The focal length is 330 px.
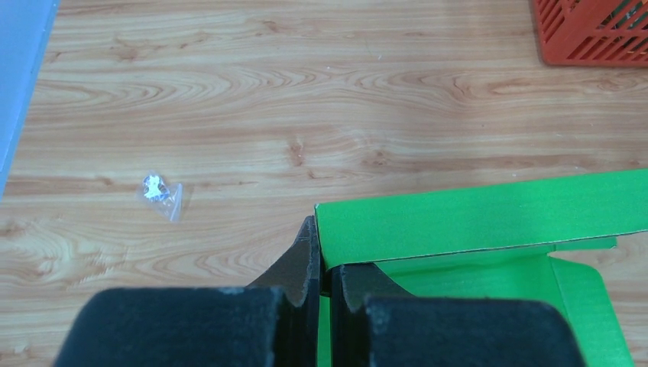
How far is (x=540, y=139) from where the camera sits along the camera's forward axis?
1.194ft

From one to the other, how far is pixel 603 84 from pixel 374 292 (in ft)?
1.516

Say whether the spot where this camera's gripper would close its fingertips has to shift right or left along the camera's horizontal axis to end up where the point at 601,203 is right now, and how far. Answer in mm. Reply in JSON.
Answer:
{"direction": "right", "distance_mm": 83}

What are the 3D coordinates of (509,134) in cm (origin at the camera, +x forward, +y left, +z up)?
(36.6, -20.0, 5.8)

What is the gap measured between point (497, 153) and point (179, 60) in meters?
0.393

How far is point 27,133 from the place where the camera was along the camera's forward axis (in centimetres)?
37.9

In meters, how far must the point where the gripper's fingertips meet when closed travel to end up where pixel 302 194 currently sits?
0.202

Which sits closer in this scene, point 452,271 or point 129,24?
point 452,271

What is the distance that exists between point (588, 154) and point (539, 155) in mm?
55

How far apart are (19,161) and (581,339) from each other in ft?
1.727

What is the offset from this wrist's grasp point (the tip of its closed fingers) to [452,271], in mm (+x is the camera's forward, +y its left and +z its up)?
(28, -67, -28)

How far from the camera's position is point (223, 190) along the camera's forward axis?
1.157ft

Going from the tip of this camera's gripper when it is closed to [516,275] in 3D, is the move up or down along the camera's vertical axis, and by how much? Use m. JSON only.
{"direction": "down", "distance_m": 0.029}

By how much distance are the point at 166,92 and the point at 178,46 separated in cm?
6.8

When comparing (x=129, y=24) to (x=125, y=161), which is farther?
(x=129, y=24)

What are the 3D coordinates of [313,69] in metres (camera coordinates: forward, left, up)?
(0.398, 0.020, 0.141)

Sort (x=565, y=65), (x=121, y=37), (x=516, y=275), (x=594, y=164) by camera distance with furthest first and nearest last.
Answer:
(x=121, y=37) > (x=565, y=65) > (x=594, y=164) > (x=516, y=275)

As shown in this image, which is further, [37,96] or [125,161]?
[37,96]

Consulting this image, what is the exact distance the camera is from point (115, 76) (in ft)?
1.318

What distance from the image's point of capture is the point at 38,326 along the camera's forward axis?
31.3cm

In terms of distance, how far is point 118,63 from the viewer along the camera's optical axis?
408 mm

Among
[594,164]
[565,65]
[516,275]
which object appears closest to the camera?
[516,275]

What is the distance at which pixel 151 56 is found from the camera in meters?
0.410

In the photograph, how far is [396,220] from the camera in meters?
0.098

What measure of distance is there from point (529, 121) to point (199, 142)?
1.224 ft

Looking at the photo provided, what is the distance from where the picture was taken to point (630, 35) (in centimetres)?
33.0

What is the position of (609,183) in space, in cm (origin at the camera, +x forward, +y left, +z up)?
(10.1, -8.7, 0.1)
